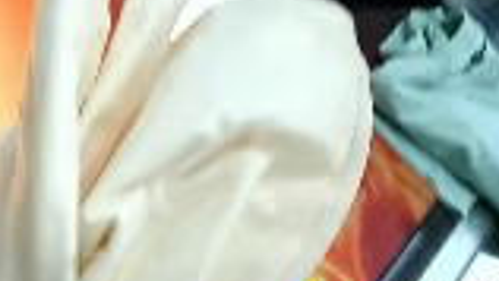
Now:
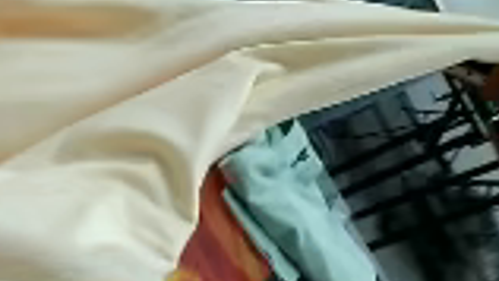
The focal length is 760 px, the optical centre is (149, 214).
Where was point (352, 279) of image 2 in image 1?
out of view
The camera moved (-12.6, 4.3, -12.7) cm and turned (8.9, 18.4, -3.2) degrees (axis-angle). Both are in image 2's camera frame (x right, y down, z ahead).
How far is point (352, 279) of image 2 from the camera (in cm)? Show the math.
Same point in image 1: out of view, so can't triangulate
Depth ≈ 109.6 cm
